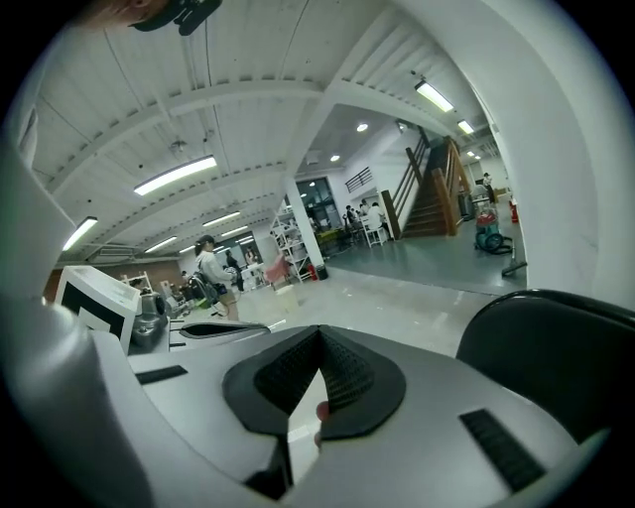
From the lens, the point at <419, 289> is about 1.4 m away.
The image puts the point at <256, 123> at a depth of 1.7 m.
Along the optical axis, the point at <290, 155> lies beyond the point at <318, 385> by 1.9 m.
